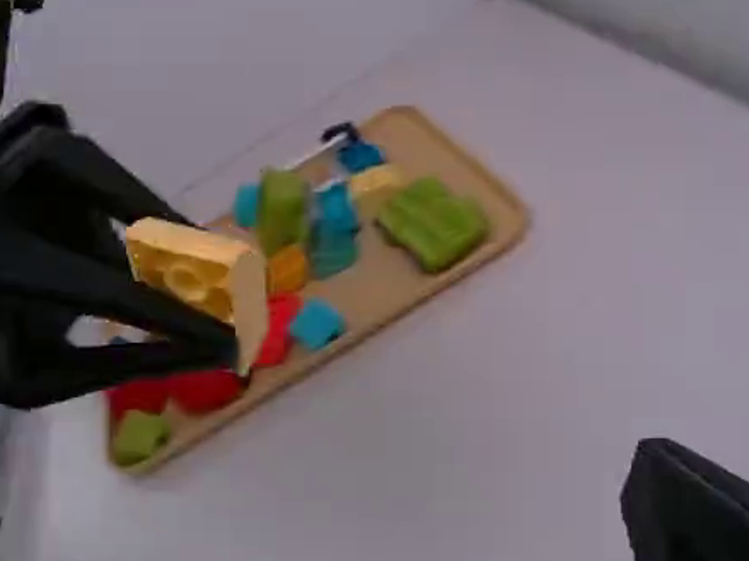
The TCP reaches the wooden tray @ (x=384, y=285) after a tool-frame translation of 5.9 cm to the right, 19.2 cm down and 38.4 cm forward.
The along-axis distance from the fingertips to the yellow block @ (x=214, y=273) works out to 8.3 cm.
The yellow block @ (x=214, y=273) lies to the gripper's left.
